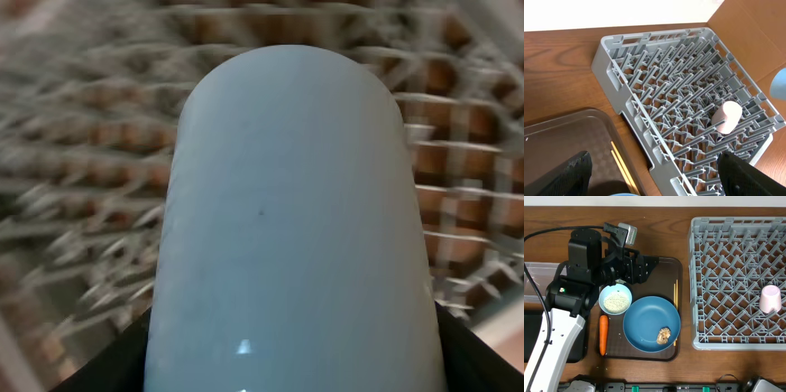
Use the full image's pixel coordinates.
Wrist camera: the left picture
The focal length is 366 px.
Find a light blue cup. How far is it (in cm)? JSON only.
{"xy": [292, 213], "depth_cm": 6.8}
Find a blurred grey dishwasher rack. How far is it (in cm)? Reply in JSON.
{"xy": [506, 169], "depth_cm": 29.6}
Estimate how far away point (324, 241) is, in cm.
6.7
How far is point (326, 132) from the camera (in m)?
0.08
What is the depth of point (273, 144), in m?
0.07
